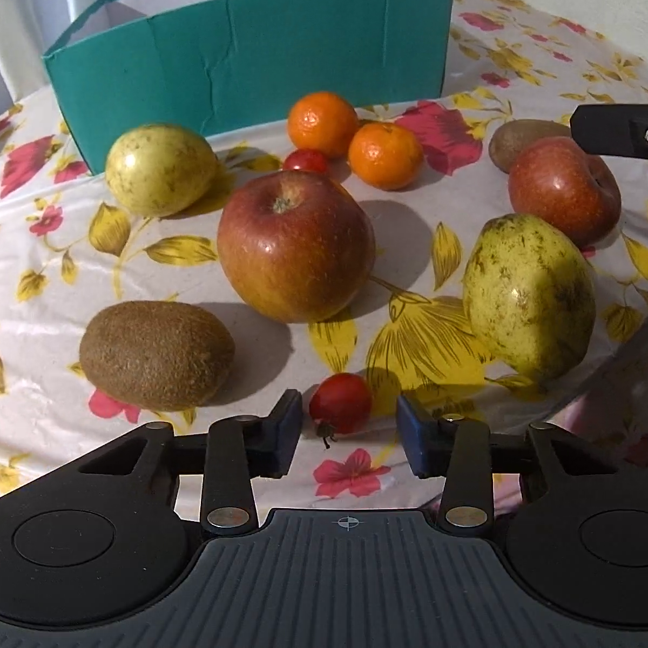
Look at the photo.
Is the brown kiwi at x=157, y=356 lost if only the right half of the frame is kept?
yes
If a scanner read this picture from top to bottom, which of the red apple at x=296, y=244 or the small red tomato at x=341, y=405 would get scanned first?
the red apple
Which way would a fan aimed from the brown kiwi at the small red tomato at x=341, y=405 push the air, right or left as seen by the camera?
right
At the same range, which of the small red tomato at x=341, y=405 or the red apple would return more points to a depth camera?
the red apple
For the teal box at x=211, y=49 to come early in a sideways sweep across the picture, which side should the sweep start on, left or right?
left
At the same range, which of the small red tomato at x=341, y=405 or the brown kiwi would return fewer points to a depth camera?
the small red tomato
